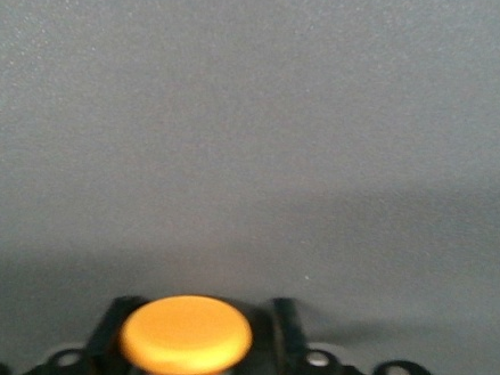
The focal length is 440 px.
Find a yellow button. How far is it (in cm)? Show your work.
Position in the image: (185, 337)
Endpoints: (121, 339), (251, 339)
Span in pixels = 251 - 121 = 130 px
Real span: about 4.0 cm
Depth = focal length * real span / span in pixels = 440 * 4.0 / 130 = 13.5 cm
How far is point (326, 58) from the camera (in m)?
0.145
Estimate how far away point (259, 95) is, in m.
0.147
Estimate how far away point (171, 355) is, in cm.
12.4
